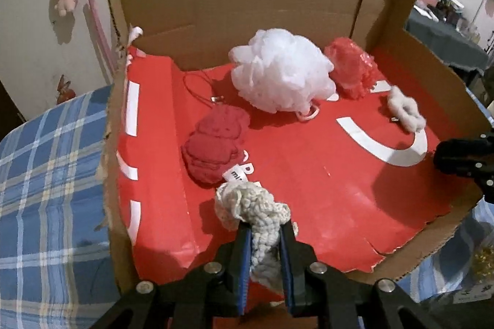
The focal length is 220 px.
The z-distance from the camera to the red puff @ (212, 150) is 5.8 inches.
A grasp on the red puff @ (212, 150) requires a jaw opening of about 1.6 inches.
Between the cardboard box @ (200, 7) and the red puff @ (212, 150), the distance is 6.0 inches.
